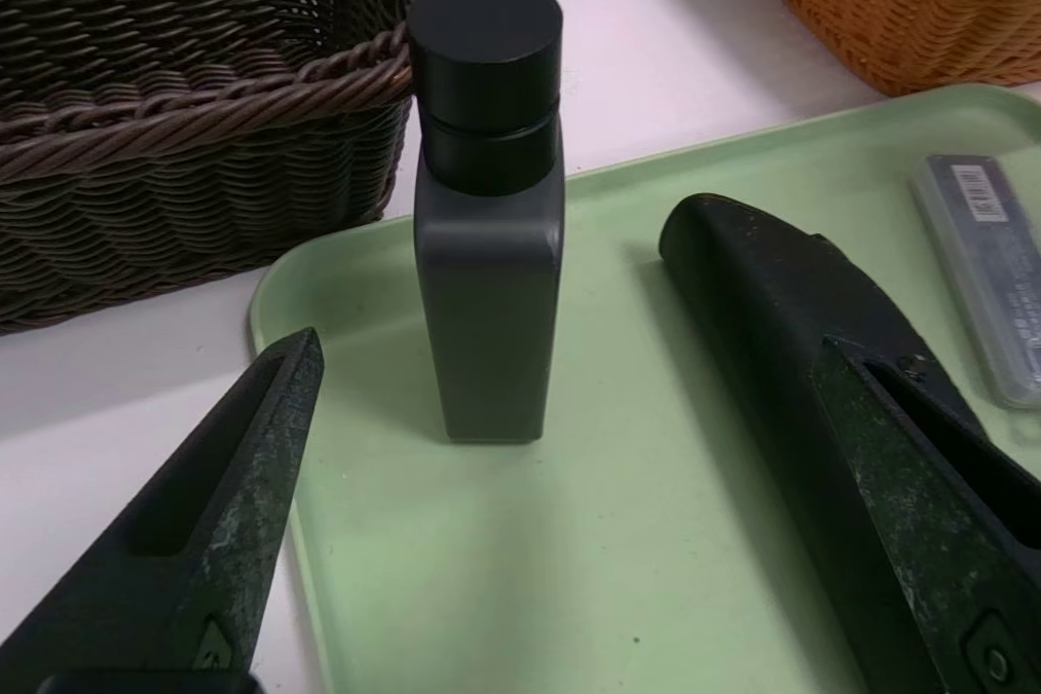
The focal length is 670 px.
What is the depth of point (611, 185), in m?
0.298
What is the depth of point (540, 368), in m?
0.183
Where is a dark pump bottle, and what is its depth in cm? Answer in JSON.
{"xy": [486, 42], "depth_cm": 12.6}
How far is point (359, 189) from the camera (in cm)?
24.7
